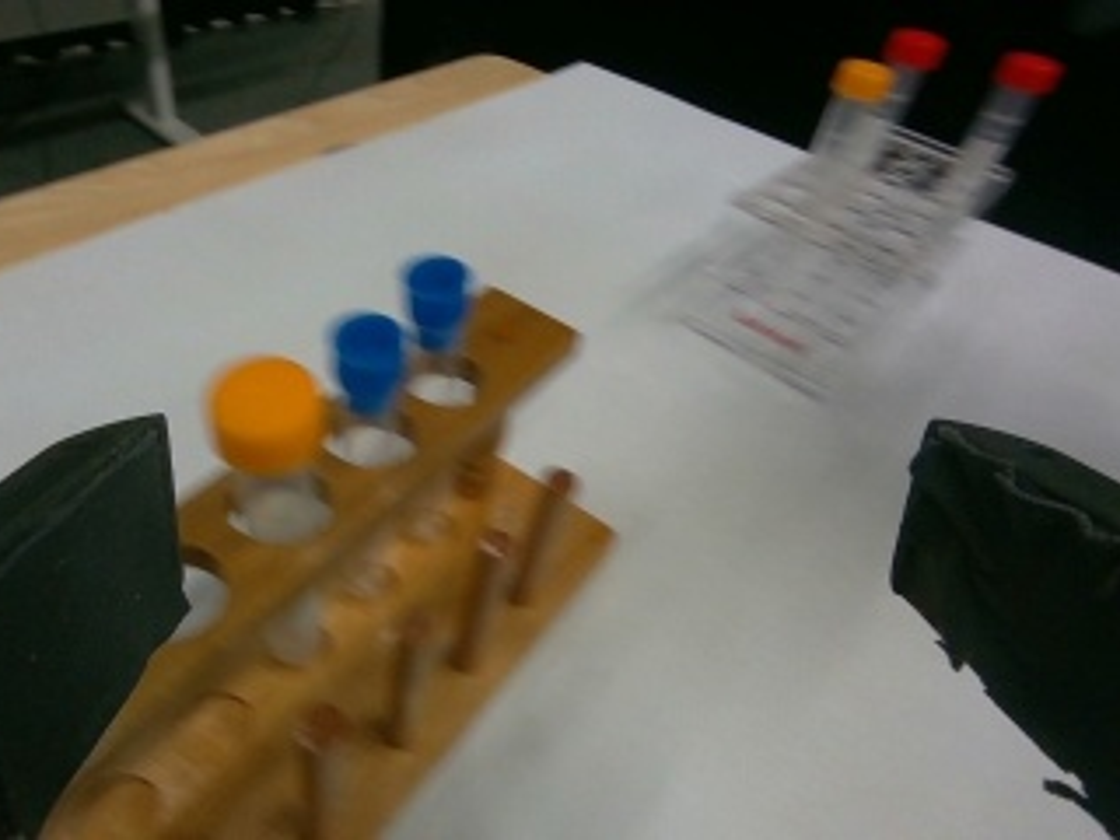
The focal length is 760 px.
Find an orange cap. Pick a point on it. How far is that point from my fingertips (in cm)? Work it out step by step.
Where the fingertips would meet: at (530, 471), depth: about 11.4 cm
Orange cap: at (264, 407), depth: about 13.6 cm
Ahead = object depth - fingertip depth = 13.6 - 11.4 = 2.2 cm
Right of the fingertips: about -4.6 cm
Down from the fingertips: about -1.0 cm
Total distance = sqrt(ahead^2 + right^2 + down^2) = sqrt(2.2^2 + (-4.6)^2 + (-1.0)^2) = 5.2 cm
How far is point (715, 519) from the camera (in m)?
0.296
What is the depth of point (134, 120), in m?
1.762
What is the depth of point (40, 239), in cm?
41.0
